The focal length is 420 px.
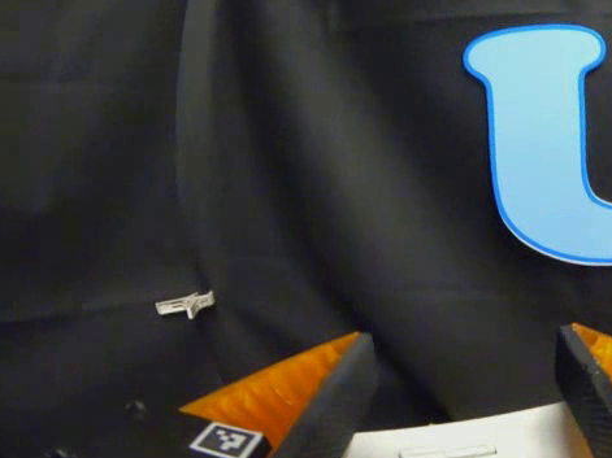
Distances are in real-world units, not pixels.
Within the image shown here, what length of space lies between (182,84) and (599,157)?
652mm

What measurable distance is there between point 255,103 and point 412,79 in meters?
0.26

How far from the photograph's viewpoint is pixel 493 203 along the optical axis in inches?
17.05

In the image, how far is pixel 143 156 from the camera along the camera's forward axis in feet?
2.16

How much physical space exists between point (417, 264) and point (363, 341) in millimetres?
371

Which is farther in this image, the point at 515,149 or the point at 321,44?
the point at 321,44

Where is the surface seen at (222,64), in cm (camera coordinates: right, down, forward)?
(-15.7, -29.6, 64.3)

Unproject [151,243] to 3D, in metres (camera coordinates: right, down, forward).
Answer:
(-0.268, 0.038, 0.682)

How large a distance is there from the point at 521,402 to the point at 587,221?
306mm

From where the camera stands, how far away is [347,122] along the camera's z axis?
0.52m

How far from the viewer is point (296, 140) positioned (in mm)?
577

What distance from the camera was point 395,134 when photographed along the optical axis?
48.8cm

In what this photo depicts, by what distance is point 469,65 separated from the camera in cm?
40.6

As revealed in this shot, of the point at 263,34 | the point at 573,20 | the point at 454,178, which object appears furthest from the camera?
the point at 263,34

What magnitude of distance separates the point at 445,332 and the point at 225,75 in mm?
553

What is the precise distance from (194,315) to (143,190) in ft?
0.82

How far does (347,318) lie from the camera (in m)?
0.61

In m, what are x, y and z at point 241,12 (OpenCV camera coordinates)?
(-0.136, -0.387, 0.601)

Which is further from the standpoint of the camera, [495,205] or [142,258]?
[142,258]

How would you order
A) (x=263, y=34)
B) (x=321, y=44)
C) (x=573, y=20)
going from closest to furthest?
(x=573, y=20) → (x=321, y=44) → (x=263, y=34)

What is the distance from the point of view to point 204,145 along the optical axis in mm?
683

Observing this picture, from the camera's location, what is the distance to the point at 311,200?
0.59 meters

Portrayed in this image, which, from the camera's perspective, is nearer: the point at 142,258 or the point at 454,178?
the point at 454,178
